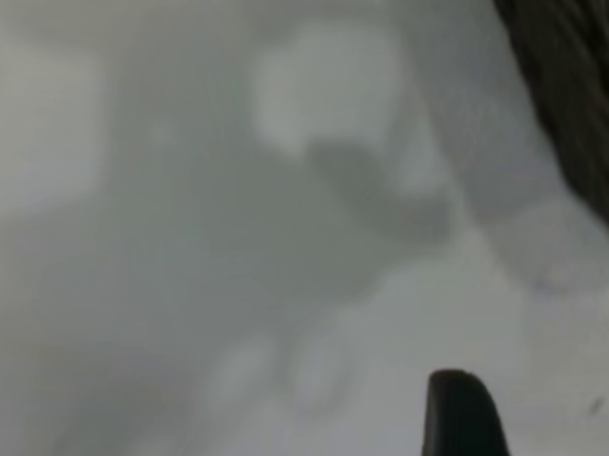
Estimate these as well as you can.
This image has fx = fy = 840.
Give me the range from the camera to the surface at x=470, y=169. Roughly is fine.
31 cm
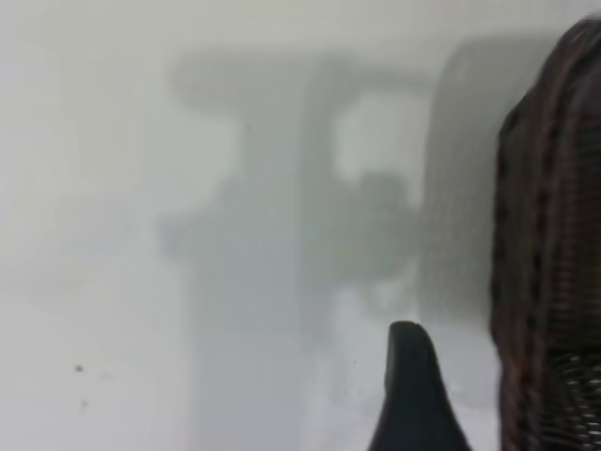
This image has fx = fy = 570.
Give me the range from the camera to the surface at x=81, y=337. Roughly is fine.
32 cm
